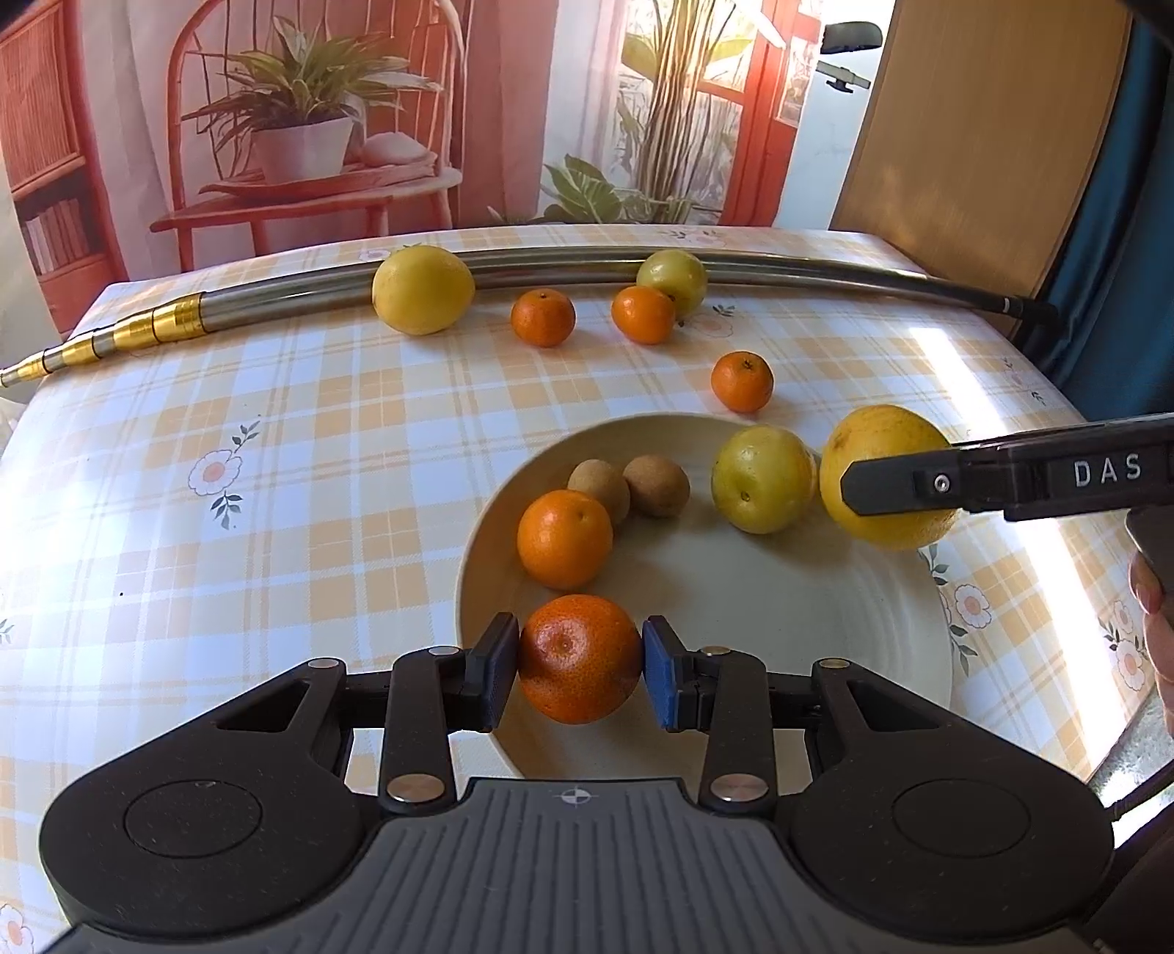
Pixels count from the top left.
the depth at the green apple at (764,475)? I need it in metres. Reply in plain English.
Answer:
Seen from the camera, the green apple at (764,475) lies at a depth of 0.214 m.
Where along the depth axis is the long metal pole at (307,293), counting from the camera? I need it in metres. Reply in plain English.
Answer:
The long metal pole at (307,293) appears at a camera distance of 0.314 m.
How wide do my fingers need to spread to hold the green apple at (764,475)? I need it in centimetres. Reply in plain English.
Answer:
The green apple at (764,475) measures 4.6 cm across.
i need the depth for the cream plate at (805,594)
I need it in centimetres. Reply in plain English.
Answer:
From the viewpoint of this photo, the cream plate at (805,594) is 21.8 cm away.
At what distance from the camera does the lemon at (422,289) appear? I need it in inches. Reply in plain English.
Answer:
The camera sees the lemon at (422,289) at a depth of 11.3 in.
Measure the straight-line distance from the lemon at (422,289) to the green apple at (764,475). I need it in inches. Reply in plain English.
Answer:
The distance separating the lemon at (422,289) and the green apple at (764,475) is roughly 8.2 in.
